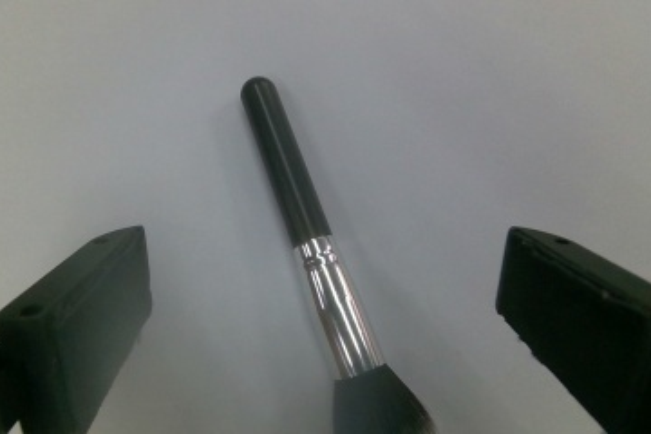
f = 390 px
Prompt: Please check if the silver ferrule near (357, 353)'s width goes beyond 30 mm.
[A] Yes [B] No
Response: [B]

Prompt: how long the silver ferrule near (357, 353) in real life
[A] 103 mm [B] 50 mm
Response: [B]

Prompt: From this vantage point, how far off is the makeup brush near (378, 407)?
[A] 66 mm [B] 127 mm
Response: [B]

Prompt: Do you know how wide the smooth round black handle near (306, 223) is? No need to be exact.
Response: 15 mm

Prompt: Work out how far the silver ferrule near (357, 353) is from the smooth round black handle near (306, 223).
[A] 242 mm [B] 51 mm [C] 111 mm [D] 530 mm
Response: [B]

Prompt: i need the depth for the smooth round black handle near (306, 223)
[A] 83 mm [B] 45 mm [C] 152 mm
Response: [C]

